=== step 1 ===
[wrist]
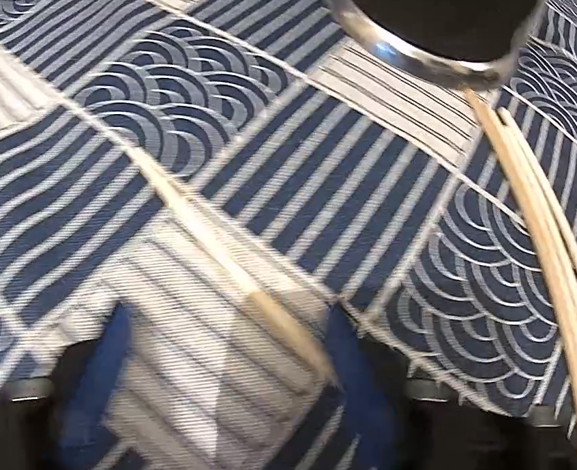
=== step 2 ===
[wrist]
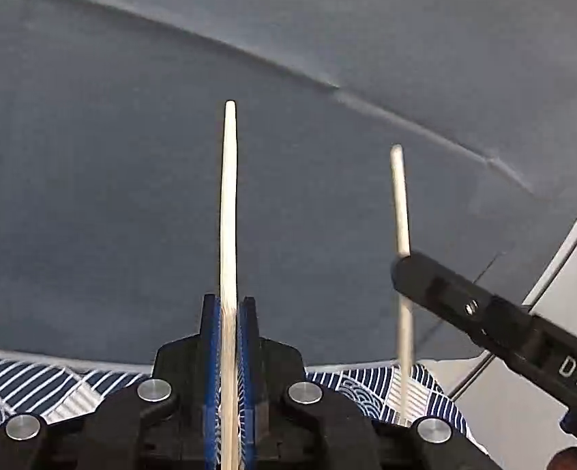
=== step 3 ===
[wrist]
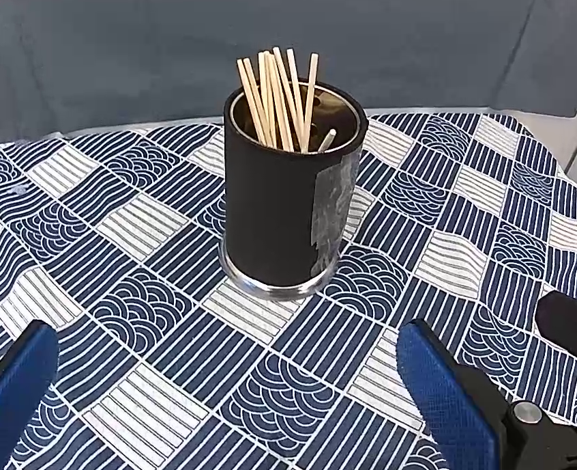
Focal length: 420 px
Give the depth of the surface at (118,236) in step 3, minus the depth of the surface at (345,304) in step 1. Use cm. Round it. 27 cm
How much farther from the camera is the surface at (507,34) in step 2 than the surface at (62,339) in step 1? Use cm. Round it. 19 cm
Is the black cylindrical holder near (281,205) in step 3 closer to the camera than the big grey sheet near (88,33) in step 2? No
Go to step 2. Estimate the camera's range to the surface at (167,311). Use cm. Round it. Around 35 cm
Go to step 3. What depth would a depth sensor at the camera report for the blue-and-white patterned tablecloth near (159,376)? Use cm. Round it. Around 32 cm
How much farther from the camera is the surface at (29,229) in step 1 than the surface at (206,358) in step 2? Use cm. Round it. 4 cm
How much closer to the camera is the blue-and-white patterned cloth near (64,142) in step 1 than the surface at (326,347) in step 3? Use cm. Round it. 21 cm
